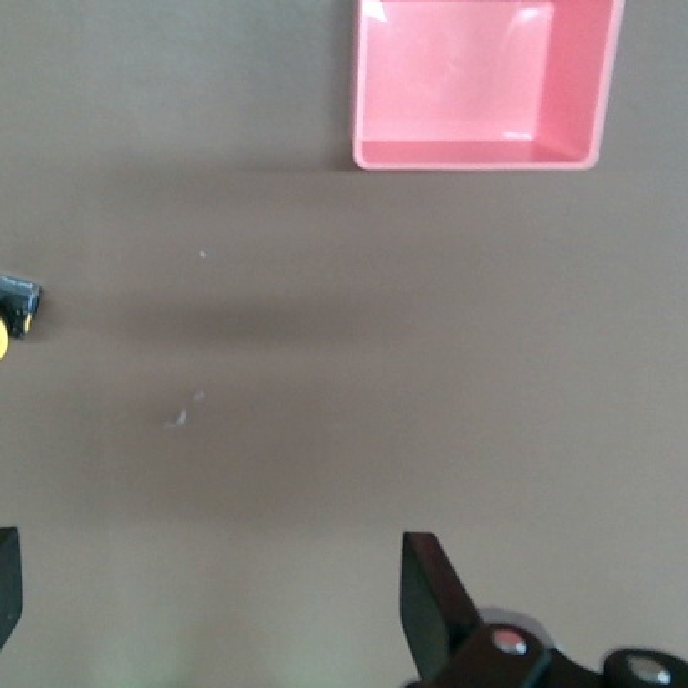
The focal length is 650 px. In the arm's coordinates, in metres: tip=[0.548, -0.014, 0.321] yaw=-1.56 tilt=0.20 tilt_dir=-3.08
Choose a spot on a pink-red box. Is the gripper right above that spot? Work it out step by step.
Pink-red box: pixel (482, 67)
Going straight down, the gripper lands at: (234, 254)
Gap right in the picture ≈ 0.168 m
Gap up in the picture ≈ 0.125 m
Picture right, in the arm's axes = (cos(yaw), sin(yaw)) = (cos(-1.56), sin(-1.56)) = (0.011, -1.000)
Picture up, in the arm's axes = (-sin(yaw), cos(yaw)) = (1.000, 0.011)
Move = gap right × picture right + gap up × picture up = 0.168 × (0.011, -1.000) + 0.125 × (1.000, 0.011) = (0.127, -0.167) m
Target = tip + move = (0.548, -0.014) + (0.127, -0.167) = (0.675, -0.181) m
Length of the move = √(0.127² + (-0.167)²) = 0.210 m
Lined up (within 0.02 m)? 0.210 ≥ 0.02, so no
